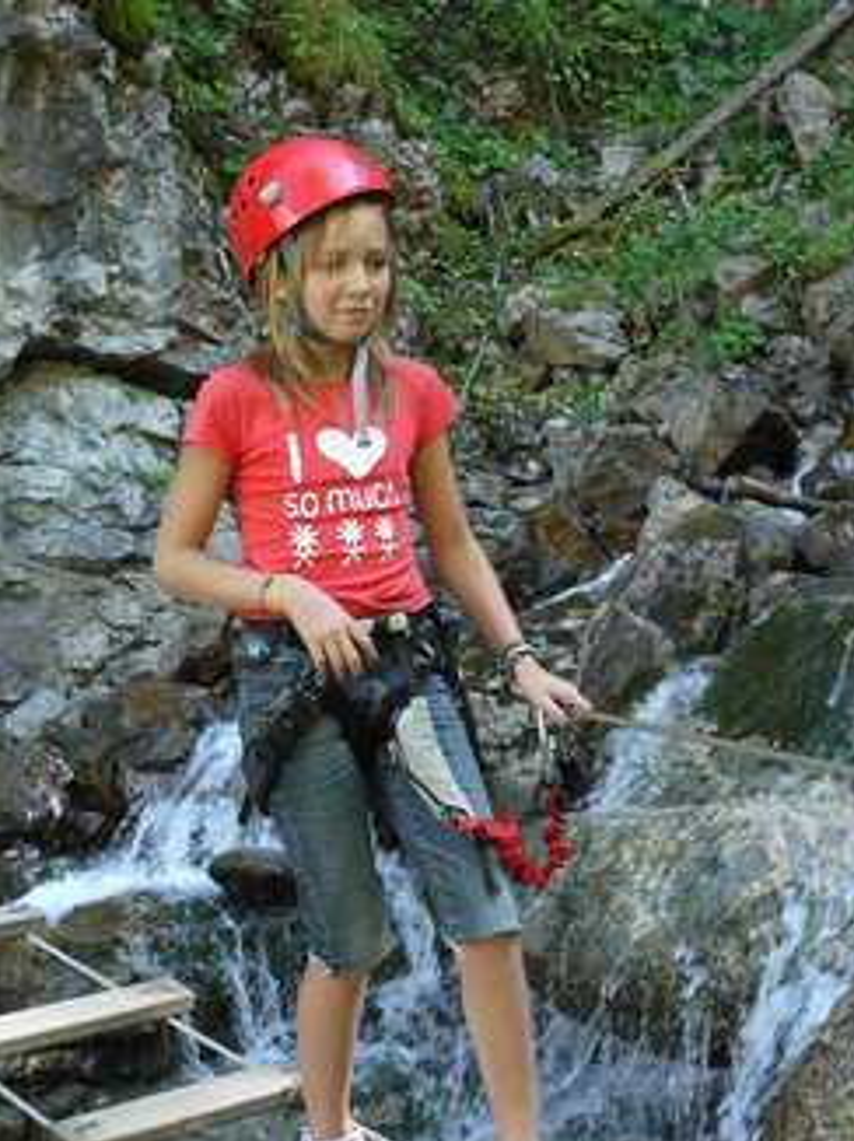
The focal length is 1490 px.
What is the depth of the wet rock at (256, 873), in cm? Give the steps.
Edges: (209, 877), (294, 878)
Physical span ≈ 34.4 cm
Span in the image = sqrt((294 - 209)^2 + (878 - 877)^2) = 85 px
Depth = focal length * physical span / span in the image = 1490 * 34.4 / 85 = 603.0 cm
